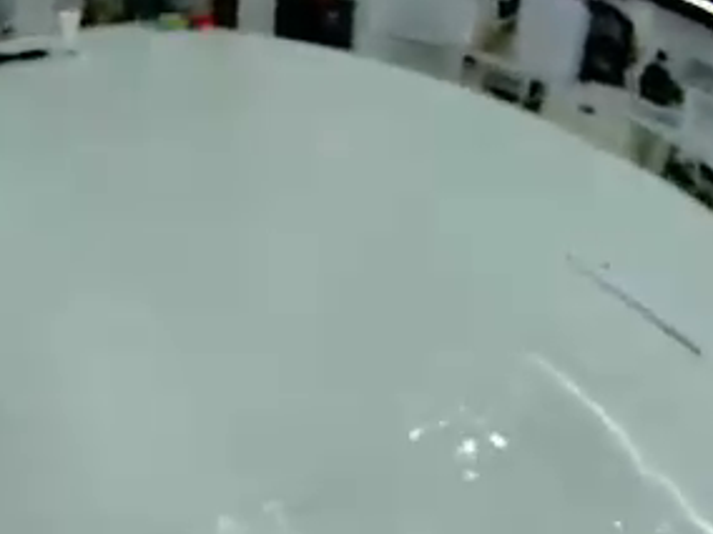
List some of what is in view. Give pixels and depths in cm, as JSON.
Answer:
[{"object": "white table", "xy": [139, 297], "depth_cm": 24.5}]

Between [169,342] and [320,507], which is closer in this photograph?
[320,507]

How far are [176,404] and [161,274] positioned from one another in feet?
0.32

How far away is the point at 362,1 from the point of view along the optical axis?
8.039ft

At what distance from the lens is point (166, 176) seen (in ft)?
1.26

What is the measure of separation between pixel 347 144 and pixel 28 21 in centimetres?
501.0

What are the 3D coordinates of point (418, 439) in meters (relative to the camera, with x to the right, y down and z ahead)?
(0.027, 0.067, 0.205)

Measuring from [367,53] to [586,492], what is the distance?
2623 mm

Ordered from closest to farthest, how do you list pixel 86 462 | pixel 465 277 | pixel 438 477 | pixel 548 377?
1. pixel 86 462
2. pixel 438 477
3. pixel 548 377
4. pixel 465 277

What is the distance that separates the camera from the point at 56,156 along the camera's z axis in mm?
395

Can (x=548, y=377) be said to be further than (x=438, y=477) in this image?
Yes

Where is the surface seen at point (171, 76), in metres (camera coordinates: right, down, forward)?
(-0.256, -0.296, 0.732)

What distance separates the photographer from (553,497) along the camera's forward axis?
0.19 metres

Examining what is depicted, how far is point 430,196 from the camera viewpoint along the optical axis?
0.44 m

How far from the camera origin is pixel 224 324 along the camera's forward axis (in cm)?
24.1

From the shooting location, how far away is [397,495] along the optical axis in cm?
17.9

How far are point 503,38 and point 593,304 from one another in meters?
2.45

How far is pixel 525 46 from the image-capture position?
2274mm
